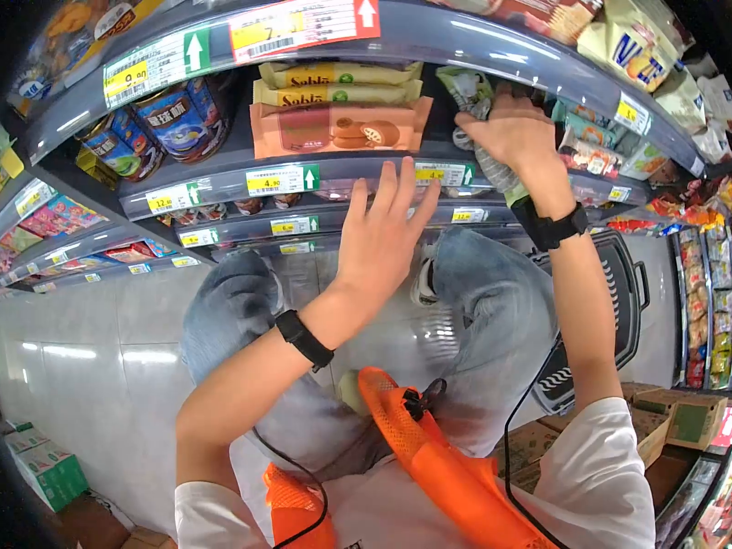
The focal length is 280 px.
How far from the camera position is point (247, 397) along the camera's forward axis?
0.774 feet

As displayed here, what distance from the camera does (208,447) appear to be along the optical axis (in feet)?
0.725

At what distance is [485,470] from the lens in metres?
0.227

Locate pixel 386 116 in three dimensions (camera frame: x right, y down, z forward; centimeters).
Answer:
(1.9, -17.6, 27.8)

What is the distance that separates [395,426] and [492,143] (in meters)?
0.399

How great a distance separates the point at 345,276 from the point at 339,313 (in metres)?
0.036

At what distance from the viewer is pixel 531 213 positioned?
269 millimetres

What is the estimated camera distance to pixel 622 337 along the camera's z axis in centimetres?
55.2

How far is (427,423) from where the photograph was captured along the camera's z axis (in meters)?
0.414

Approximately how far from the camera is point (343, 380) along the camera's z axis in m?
0.743

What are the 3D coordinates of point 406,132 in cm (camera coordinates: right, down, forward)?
(4.5, -16.9, 30.4)

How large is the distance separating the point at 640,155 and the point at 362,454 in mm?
818

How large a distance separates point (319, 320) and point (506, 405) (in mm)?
312

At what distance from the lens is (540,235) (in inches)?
10.11

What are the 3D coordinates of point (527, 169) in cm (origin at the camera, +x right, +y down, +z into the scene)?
(15.4, -10.3, 22.7)

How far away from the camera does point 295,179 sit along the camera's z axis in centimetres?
34.0
